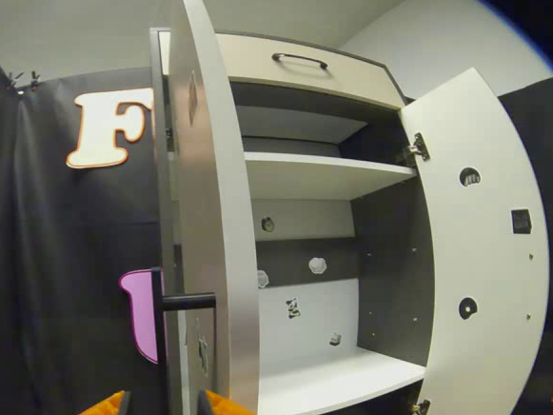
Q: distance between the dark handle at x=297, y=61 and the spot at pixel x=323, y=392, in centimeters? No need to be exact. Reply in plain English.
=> The Euclidean distance from the dark handle at x=297, y=61 to the spot at pixel x=323, y=392 measures 67 centimetres.
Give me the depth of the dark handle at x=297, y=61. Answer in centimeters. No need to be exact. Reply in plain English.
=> Measured from the camera, the dark handle at x=297, y=61 is 52 centimetres away.
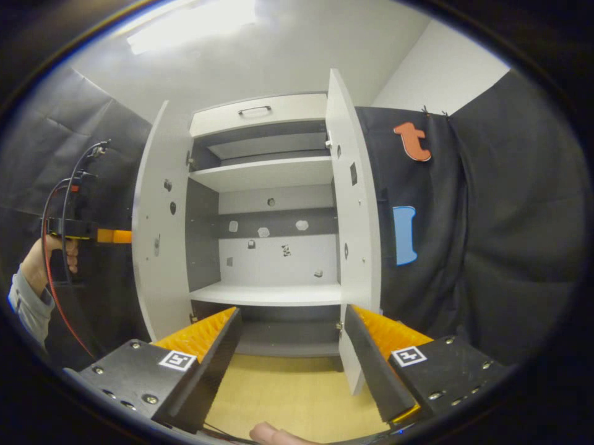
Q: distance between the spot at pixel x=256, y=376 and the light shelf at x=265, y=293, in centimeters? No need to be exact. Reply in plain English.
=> The Euclidean distance from the spot at pixel x=256, y=376 to the light shelf at x=265, y=293 measures 36 centimetres.
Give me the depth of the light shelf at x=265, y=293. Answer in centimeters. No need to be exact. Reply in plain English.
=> Measured from the camera, the light shelf at x=265, y=293 is 64 centimetres away.
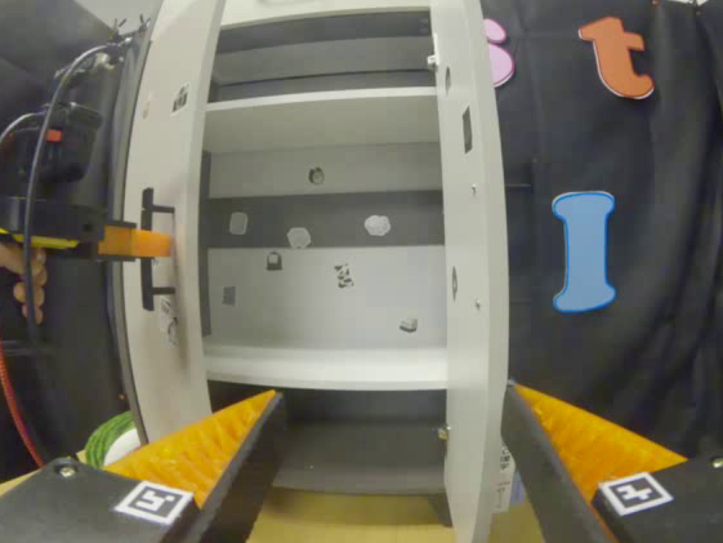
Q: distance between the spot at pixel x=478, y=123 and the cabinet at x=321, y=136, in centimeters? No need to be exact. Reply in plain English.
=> The Euclidean distance from the spot at pixel x=478, y=123 to the cabinet at x=321, y=136 measures 52 centimetres.
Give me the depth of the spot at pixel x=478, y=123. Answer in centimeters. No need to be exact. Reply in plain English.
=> Measured from the camera, the spot at pixel x=478, y=123 is 27 centimetres away.
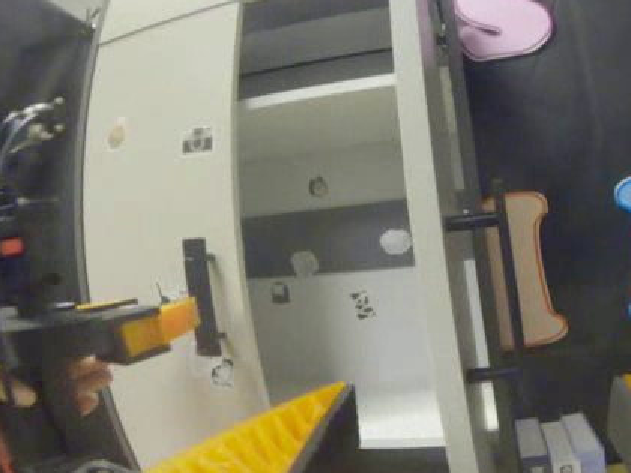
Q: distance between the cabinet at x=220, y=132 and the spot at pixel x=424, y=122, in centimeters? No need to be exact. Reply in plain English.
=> The Euclidean distance from the cabinet at x=220, y=132 to the spot at pixel x=424, y=122 measures 35 centimetres.
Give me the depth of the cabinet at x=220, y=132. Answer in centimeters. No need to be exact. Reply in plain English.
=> Measured from the camera, the cabinet at x=220, y=132 is 53 centimetres away.
